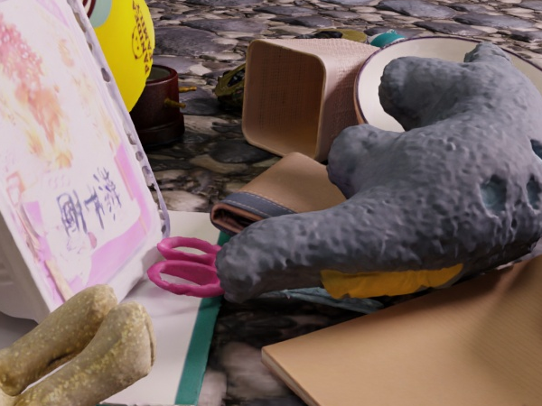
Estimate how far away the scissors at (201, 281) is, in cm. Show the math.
Edge pixels: (147, 272), (382, 305)
Real size across the line of sight ~ 13.0 cm
Size in pixels = sqrt((382 - 147)**2 + (305 - 272)**2) = 237 px
Focal length ~ 830 px
Distance from the camera = focal length * real size / size in pixels = 830 * 13.0 / 237 = 45.5 cm
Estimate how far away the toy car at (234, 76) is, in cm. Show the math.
Edge pixels: (218, 105), (357, 31)
Real size across the line of sight ~ 15.2 cm
Size in pixels = sqrt((357 - 218)**2 + (105 - 31)**2) = 157 px
Distance from the camera = focal length * real size / size in pixels = 830 * 15.2 / 157 = 80.4 cm
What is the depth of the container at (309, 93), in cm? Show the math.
Edge pixels: (247, 50), (378, 50)
Real size across the line of sight ~ 11.1 cm
Size in pixels = 378 - 247 = 131 px
Distance from the camera = focal length * real size / size in pixels = 830 * 11.1 / 131 = 70.3 cm
